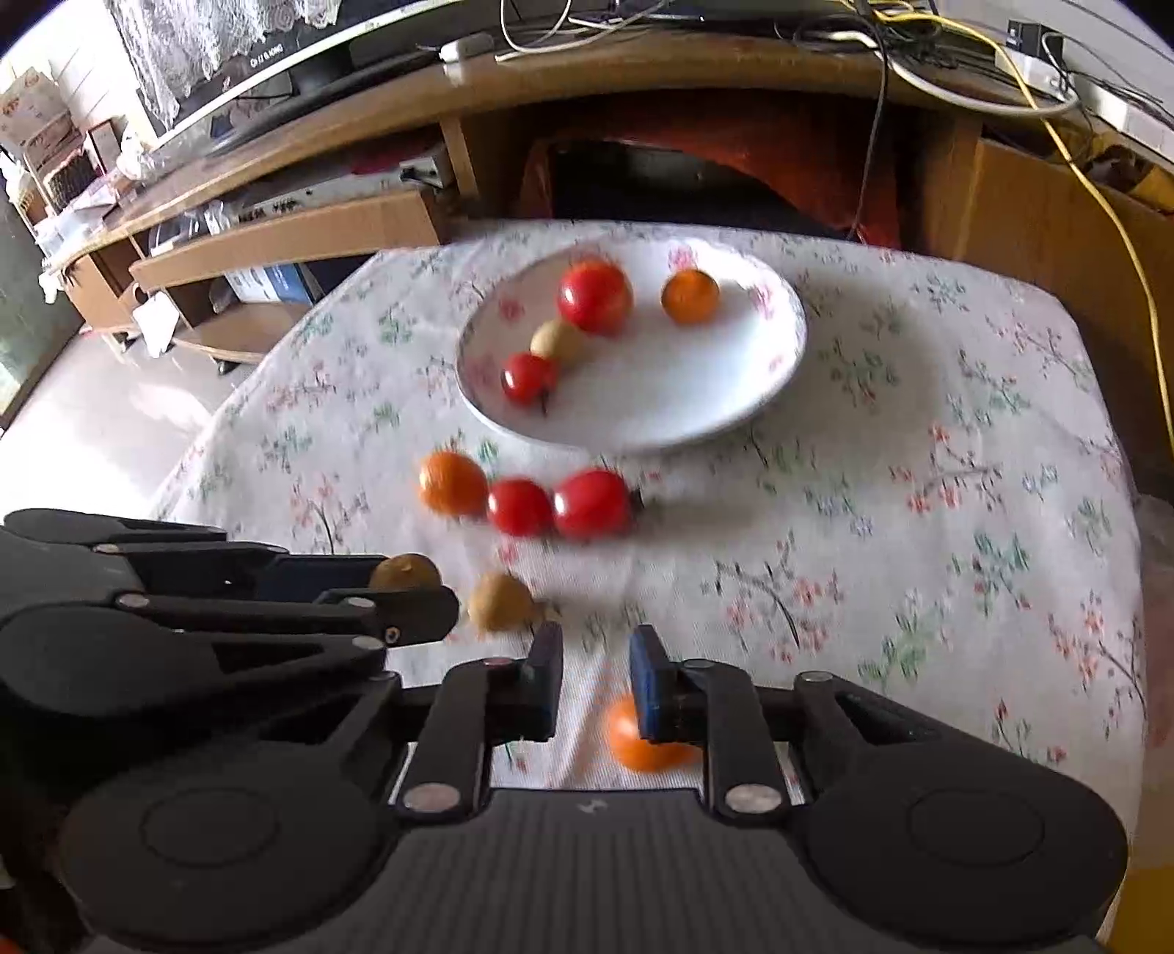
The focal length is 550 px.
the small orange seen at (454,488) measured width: 3 cm
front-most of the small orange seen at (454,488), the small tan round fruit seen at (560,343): the small orange
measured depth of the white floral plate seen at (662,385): 28 cm
